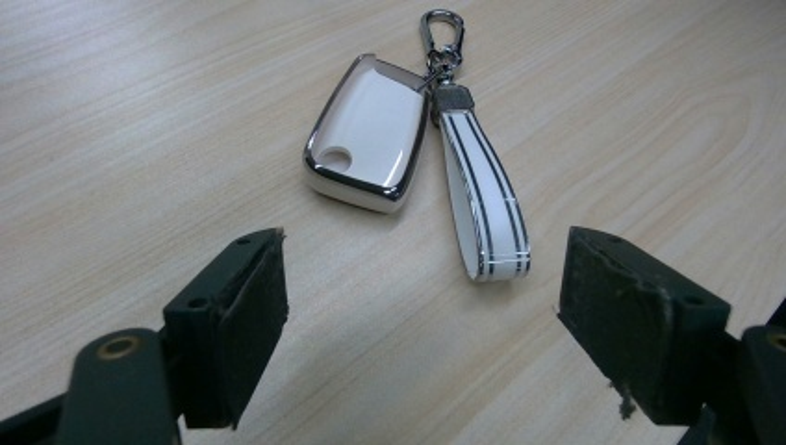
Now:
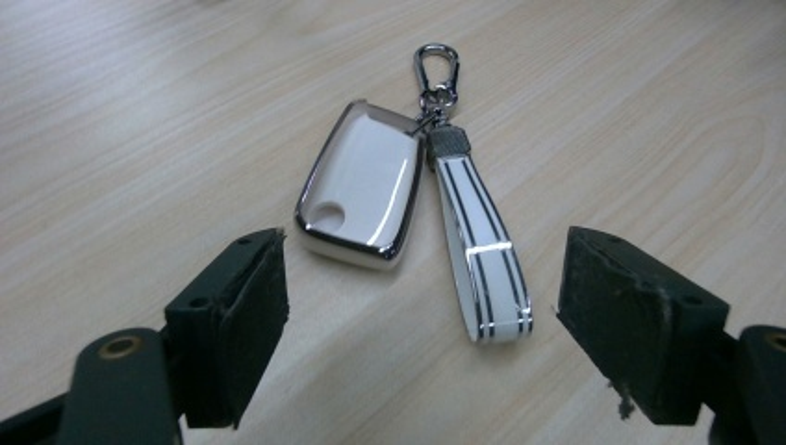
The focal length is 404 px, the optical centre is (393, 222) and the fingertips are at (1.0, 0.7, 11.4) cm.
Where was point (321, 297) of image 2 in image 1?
[326, 236]
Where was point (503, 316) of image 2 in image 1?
[503, 255]
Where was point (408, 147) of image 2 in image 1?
[415, 101]
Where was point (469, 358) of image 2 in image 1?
[468, 297]
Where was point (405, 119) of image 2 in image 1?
[411, 75]
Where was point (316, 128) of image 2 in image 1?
[323, 82]
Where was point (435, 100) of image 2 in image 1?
[440, 60]
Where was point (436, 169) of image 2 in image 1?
[440, 124]
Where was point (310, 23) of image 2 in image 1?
out of view
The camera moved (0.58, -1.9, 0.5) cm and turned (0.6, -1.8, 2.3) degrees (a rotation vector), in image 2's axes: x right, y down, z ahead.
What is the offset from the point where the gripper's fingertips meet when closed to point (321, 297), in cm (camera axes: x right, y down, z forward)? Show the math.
Same point in image 1: (326, 236)
Lens distortion: small
Corrected for the turn = (326, 236) rotated by (-0.6, 1.8, -2.3) degrees = (340, 243)
Parallax in y = 243 − 297 = -54 px
Pixels from centre = 243 − 222 = 21 px
Depth = (focal length × move down − pixels from centre × move ahead) / parallax = (404 × (-1.9) − 21 × 0.5) / (-54) = (-767.6 − 10.5) / (-54) = -778.1 / (-54) = 14.4 cm
Right of the camera = (x − centre x) × depth / focal length = (321 − 393) × 14.4 / 404 = -2.6 cm
Down from the camera = (y − centre y) × depth / focal length = (297 − 222) × 14.4 / 404 = 2.7 cm
Offset = (right, down, depth) − fingertips = (-2.6, 2.7, 14.4) − (1.0, 0.7, 11.4) = (-3.6, 2.0, 3.0) cm
If I closed now, would that point be between the fingertips? no
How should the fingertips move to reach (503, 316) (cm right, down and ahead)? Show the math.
Same point in image 1: (503, 255)
Lens distortion: small
Corrected for the turn = (503, 255) rotated by (-0.6, 1.8, -2.3) degrees = (518, 255)
Parallax in y = 255 − 316 = -61 px
Pixels from centre = 255 − 222 = 33 px
Depth = (focal length × move down − pixels from centre × move ahead) / parallax = (404 × (-1.9) − 33 × 0.5) / (-61) = (-767.6 − 16.5) / (-61) = -784.1 / (-61) = 12.9 cm
Right of the camera = (x − centre x) × depth / focal length = (503 − 393) × 12.9 / 404 = 3.5 cm
Down from the camera = (y − centre y) × depth / focal length = (316 − 222) × 12.9 / 404 = 3.0 cm
Offset = (right, down, depth) − fingertips = (3.5, 3.0, 12.9) − (1.0, 0.7, 11.4) = (2.5, 2.3, 1.5) cm
If I closed now, would that point be between the fingertips? no
